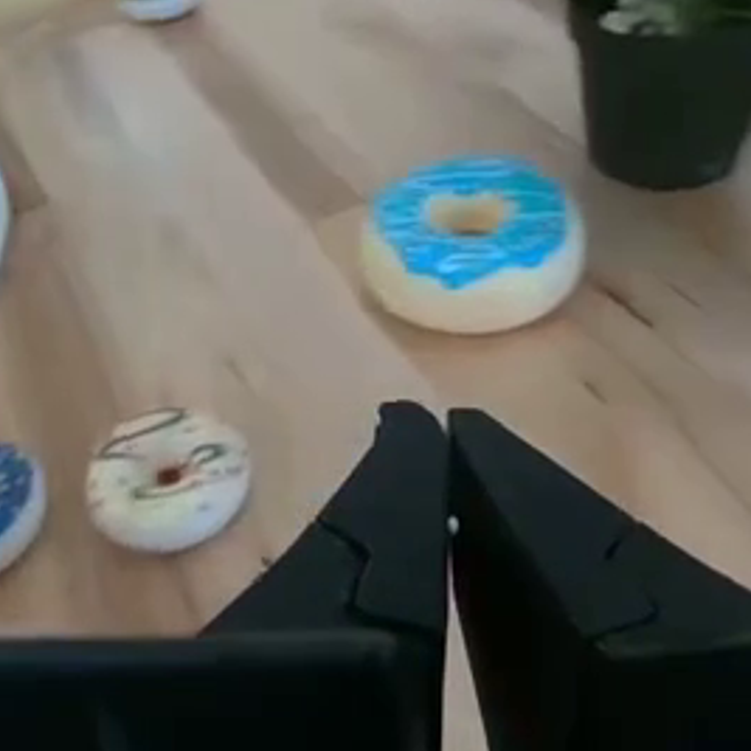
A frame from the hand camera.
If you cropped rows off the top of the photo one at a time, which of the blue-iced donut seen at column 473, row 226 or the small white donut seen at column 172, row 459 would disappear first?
the blue-iced donut
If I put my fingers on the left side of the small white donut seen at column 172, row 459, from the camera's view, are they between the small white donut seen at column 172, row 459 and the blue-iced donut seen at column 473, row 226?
no
